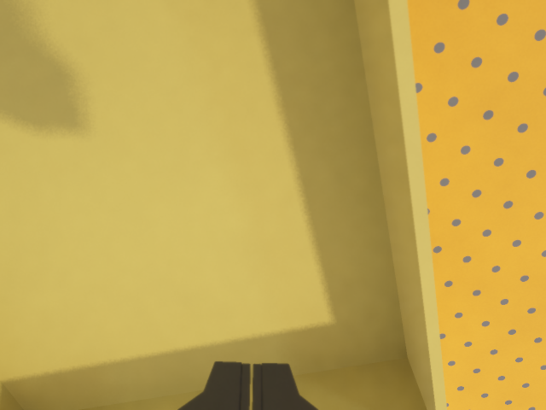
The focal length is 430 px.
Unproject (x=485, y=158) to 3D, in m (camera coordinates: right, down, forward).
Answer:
(0.085, -0.019, 0.180)

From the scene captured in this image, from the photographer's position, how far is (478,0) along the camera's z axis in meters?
0.15

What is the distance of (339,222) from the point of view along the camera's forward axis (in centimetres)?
18.9

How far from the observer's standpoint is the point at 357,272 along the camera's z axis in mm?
202

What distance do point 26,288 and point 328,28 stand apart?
0.592 ft

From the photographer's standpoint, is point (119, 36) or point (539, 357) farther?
point (539, 357)

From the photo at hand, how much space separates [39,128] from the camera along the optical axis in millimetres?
165

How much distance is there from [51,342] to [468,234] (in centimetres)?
21.3

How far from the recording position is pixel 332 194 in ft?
0.60

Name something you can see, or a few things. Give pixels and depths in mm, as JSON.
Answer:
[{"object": "tray", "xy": [150, 203], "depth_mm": 183}]

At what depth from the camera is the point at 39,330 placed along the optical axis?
0.22 metres

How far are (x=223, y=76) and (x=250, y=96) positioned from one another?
0.01 meters

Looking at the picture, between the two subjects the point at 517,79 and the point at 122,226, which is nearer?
the point at 517,79

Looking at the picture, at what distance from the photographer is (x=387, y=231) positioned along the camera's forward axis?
19.2 centimetres

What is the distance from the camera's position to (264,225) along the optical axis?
0.19 meters

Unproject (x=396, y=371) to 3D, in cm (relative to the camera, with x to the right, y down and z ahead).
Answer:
(6.2, 8.4, 22.4)

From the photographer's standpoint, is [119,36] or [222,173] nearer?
[119,36]

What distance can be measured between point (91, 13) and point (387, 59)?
10.1 centimetres
